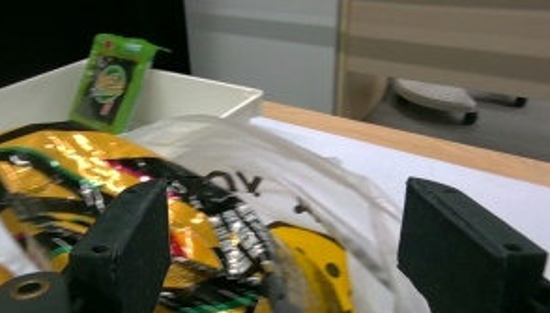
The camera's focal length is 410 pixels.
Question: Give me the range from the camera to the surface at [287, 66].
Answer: Roughly 1.71 metres from the viewpoint.

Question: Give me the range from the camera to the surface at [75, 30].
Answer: Roughly 1.46 metres from the viewpoint.

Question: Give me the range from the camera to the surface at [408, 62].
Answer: Roughly 1.49 metres from the viewpoint.

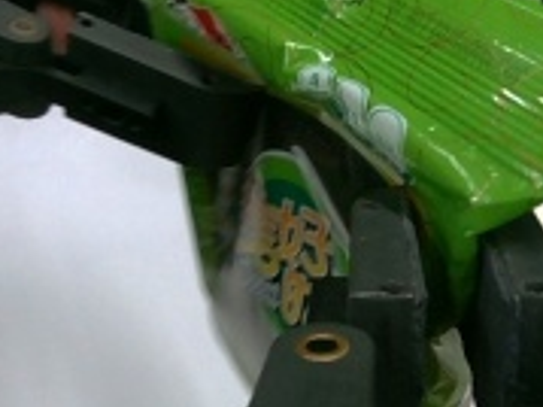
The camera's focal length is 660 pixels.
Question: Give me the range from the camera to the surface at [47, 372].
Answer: Roughly 0.34 metres from the viewpoint.

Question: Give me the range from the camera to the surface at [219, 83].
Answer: Roughly 0.12 metres from the viewpoint.

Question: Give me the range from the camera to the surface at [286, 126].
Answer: Roughly 0.13 metres from the viewpoint.

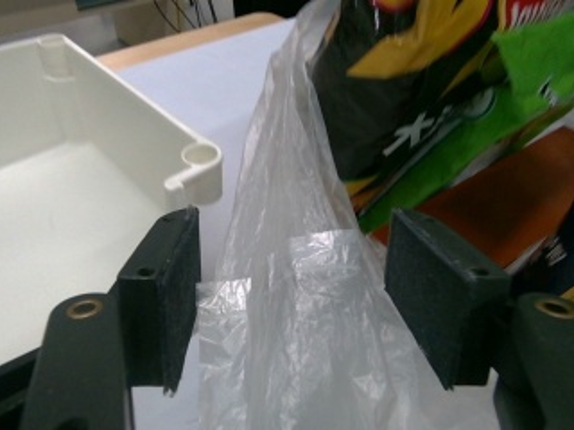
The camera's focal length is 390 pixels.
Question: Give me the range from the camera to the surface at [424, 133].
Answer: Roughly 0.18 metres from the viewpoint.

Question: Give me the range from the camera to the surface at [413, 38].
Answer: Roughly 0.14 metres from the viewpoint.

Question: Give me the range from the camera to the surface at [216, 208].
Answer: Roughly 0.26 metres from the viewpoint.

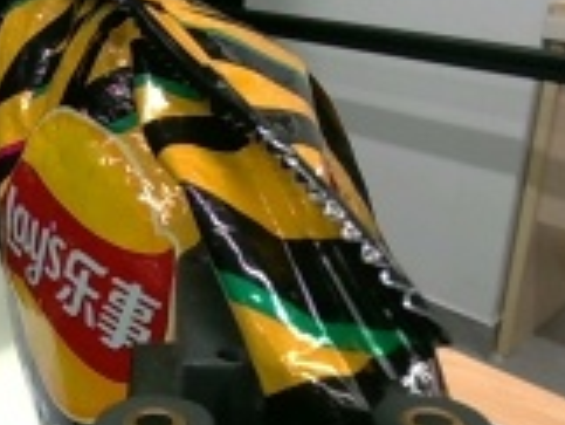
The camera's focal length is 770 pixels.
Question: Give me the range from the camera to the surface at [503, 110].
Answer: Roughly 1.54 metres from the viewpoint.

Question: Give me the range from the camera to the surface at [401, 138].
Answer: Roughly 1.69 metres from the viewpoint.

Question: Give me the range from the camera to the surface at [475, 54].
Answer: Roughly 1.23 metres from the viewpoint.

